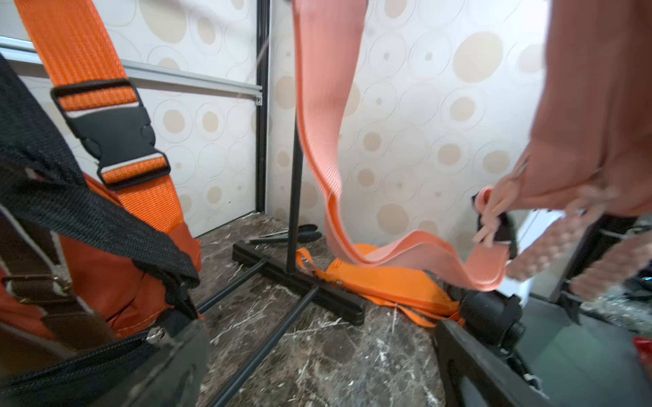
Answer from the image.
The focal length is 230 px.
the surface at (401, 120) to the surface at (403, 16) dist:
9.7 in
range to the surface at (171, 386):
2.8 in
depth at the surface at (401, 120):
26.6 in
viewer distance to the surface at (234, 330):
17.2 in
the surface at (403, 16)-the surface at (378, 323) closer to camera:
the surface at (378, 323)
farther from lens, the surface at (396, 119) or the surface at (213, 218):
the surface at (213, 218)
